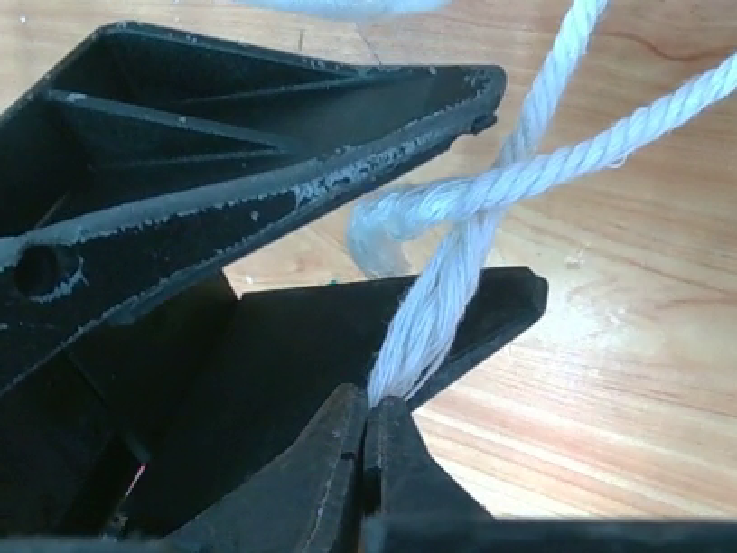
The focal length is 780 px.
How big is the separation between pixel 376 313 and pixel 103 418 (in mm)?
60

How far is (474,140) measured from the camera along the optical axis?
242 mm

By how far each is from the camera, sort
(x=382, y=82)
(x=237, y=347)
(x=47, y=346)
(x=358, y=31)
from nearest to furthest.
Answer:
(x=47, y=346) → (x=382, y=82) → (x=237, y=347) → (x=358, y=31)

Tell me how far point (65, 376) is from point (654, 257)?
0.157 m

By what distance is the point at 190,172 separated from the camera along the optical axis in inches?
5.36

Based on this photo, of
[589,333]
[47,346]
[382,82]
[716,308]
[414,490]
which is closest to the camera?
[414,490]

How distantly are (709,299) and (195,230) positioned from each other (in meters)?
0.153

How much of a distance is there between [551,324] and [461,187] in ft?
0.370

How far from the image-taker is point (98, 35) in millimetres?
153

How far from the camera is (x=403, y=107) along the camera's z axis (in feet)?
0.429

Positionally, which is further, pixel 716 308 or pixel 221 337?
pixel 716 308

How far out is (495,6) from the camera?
22.9 cm

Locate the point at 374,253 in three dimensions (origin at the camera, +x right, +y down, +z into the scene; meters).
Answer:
(0.002, -0.005, 0.164)

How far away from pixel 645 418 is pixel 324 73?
14.9 centimetres

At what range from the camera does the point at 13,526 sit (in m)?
0.134

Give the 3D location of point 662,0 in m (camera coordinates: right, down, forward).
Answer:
(0.077, -0.072, 0.201)

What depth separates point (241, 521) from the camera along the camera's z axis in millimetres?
84

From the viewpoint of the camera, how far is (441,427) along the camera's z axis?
27.8cm

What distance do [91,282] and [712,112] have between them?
0.162m

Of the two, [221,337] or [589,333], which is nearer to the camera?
[221,337]

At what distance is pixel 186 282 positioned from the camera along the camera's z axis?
0.122 m

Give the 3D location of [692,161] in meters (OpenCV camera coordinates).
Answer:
(0.087, -0.031, 0.206)

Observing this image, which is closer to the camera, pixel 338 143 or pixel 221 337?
pixel 338 143
